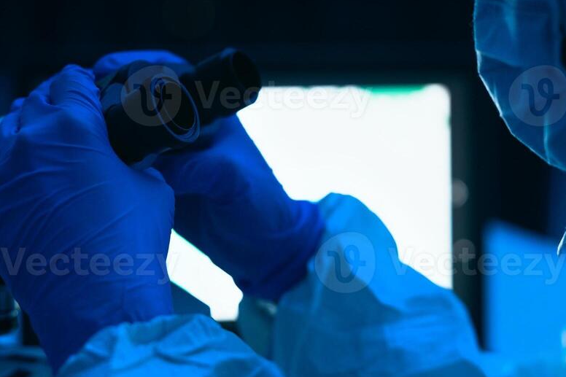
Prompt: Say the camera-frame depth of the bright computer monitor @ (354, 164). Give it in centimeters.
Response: 95.4 cm

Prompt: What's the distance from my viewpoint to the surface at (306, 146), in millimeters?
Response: 942 mm

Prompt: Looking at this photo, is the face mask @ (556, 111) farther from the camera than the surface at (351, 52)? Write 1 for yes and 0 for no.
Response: 0

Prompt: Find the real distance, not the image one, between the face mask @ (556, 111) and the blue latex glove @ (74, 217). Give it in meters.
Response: 0.286 m

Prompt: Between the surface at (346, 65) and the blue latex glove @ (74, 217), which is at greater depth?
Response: the surface at (346, 65)

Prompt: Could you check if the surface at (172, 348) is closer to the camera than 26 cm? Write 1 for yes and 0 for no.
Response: 0

